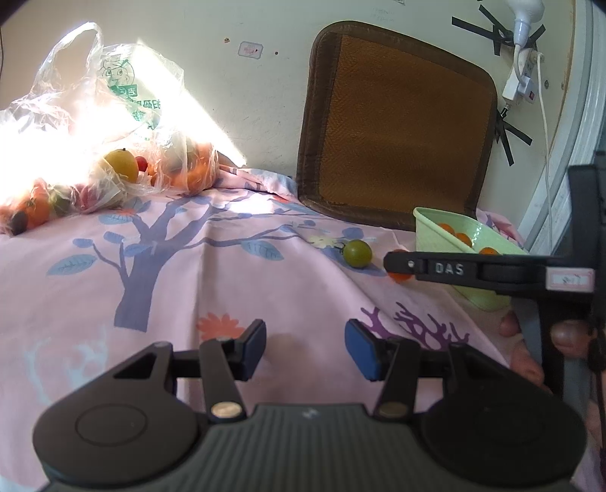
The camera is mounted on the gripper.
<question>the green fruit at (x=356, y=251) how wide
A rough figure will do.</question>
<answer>1 inch</answer>
